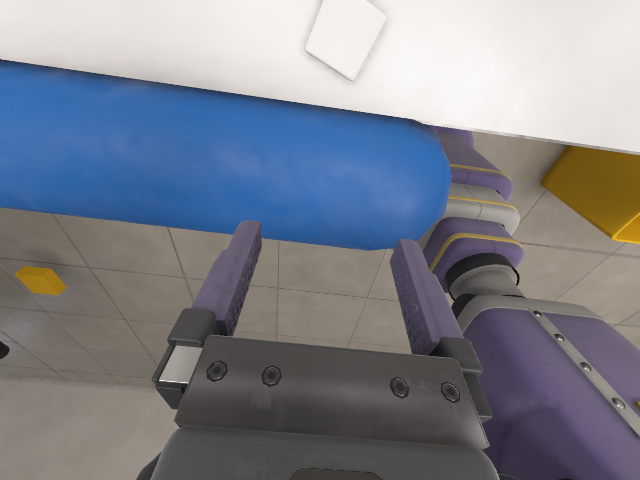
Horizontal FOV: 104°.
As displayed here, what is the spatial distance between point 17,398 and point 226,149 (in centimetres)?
442.9

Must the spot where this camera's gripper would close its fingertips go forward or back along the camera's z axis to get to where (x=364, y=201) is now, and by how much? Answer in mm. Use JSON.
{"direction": "forward", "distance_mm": 101}

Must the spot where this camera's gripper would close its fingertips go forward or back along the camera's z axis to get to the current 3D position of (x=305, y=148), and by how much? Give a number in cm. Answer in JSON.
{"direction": "forward", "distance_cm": 9.0}

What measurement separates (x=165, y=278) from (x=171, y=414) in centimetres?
212.0

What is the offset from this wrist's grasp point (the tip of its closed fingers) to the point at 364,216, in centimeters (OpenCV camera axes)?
(3.8, -2.3, 10.7)

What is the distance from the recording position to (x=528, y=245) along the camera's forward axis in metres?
1.338

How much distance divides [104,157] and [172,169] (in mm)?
57

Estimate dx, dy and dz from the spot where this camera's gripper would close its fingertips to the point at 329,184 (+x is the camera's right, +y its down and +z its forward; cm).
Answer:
(0.4, -5.1, 9.4)

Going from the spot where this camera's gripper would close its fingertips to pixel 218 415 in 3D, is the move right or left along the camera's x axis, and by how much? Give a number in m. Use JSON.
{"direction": "left", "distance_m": 0.026}

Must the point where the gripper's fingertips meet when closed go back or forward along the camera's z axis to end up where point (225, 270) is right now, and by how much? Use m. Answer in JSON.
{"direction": "back", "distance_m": 0.035}

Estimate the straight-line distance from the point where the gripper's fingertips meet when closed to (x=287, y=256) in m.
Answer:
1.348

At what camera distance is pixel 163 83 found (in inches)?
9.28

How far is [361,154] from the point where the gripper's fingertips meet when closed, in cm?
12.5

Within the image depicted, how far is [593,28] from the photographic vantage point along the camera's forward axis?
19.7 centimetres

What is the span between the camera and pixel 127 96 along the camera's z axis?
21.8 centimetres

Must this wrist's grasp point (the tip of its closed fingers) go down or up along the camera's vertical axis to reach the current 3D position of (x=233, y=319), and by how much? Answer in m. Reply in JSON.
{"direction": "down", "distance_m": 0.028}

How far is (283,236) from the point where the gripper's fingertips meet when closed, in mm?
144

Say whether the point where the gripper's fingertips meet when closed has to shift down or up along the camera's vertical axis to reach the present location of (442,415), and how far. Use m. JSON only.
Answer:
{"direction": "down", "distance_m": 0.040}

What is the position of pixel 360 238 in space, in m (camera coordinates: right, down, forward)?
(0.042, -0.002, 0.261)

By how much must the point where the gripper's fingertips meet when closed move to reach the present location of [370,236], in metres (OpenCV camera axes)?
(0.047, -0.005, 0.127)
